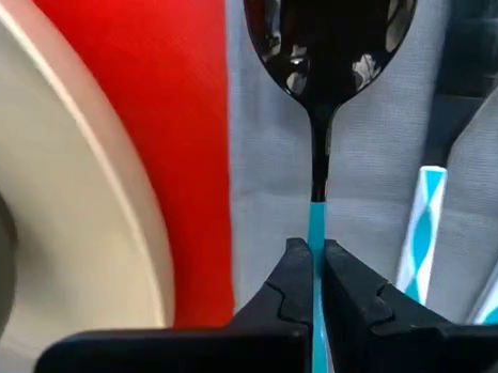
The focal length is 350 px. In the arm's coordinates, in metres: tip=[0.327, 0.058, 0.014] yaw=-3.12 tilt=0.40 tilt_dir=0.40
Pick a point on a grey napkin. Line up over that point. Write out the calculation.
Grey napkin: at (367, 160)
Where the gripper would land: (329, 234)
Offset right in the picture ~ 0.009 m
Offset up in the picture ~ 0.027 m
Picture right, in the arm's axes = (cos(yaw), sin(yaw)) = (cos(-3.12), sin(-3.12)) = (-1.000, -0.022)
Picture up, in the arm's axes = (-sin(yaw), cos(yaw)) = (0.022, -1.000)
Move = offset right * picture right + offset up * picture up = 0.009 * (-1.000, -0.022) + 0.027 * (0.022, -1.000) = (-0.008, -0.027) m
Goal = tip + move = (0.327, 0.058) + (-0.008, -0.027) = (0.319, 0.031) m
Distance to move = sqrt((-0.008)**2 + (-0.027)**2) = 0.028 m
Already lined up (within 0.02 m)? 0.028 >= 0.02, so no
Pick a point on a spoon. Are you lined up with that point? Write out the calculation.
Spoon: at (329, 43)
Where the gripper would land: (329, 234)
Offset right in the picture ~ -0.001 m
Offset up in the picture ~ 0.061 m
Picture right, in the arm's axes = (cos(yaw), sin(yaw)) = (cos(-3.12), sin(-3.12)) = (-1.000, -0.022)
Picture up, in the arm's axes = (-sin(yaw), cos(yaw)) = (0.022, -1.000)
Move = offset right * picture right + offset up * picture up = -0.001 * (-1.000, -0.022) + 0.061 * (0.022, -1.000) = (0.002, -0.061) m
Goal = tip + move = (0.327, 0.058) + (0.002, -0.061) = (0.329, -0.003) m
Distance to move = sqrt(0.002**2 + (-0.061)**2) = 0.061 m
Lined up (within 0.02 m)? 0.061 >= 0.02, so no
